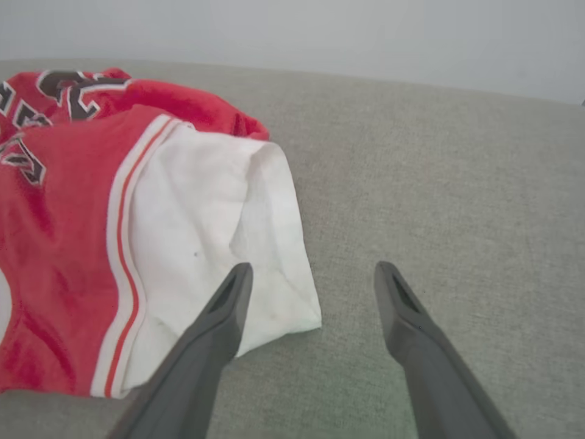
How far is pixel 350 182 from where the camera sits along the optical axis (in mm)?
228

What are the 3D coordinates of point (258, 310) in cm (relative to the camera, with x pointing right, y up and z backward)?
(-1.9, -5.0, -16.7)

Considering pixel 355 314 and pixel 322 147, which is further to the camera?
pixel 322 147

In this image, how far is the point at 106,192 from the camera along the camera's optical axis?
167 mm

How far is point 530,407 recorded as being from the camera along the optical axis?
0.14m

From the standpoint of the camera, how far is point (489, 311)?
168 mm

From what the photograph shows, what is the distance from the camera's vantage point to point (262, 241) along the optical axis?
0.601 ft

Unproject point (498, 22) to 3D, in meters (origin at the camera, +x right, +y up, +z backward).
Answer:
(0.276, 0.265, -0.383)

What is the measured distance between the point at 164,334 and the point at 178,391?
0.11 metres

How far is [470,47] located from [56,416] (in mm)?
582

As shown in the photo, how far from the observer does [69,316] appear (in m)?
0.17

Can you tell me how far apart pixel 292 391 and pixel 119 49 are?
641 mm

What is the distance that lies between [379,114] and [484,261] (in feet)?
0.54

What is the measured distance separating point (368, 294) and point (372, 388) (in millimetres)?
49

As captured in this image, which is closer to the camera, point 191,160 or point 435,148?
point 191,160

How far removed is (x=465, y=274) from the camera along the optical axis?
181mm

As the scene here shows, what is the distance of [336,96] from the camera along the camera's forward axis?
1.005 ft

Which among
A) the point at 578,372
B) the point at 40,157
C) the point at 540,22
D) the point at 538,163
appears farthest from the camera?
the point at 540,22

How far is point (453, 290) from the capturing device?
0.18m

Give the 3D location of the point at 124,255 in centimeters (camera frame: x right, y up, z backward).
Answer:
(-9.1, -1.9, -16.8)

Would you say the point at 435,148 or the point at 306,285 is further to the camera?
the point at 435,148

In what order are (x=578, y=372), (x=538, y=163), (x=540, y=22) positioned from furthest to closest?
(x=540, y=22), (x=538, y=163), (x=578, y=372)

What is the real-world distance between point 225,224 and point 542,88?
0.53 meters
